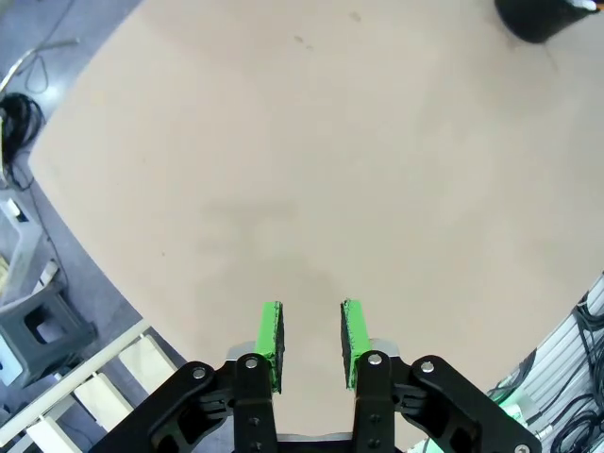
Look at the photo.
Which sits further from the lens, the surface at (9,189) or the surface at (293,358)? The surface at (9,189) lies farther out.
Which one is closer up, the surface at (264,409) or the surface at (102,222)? The surface at (264,409) is nearer.
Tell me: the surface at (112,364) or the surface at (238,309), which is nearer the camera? The surface at (238,309), it seems.
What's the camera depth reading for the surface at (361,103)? Roughly 0.291 metres.
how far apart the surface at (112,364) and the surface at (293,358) It's about 1.380 metres.
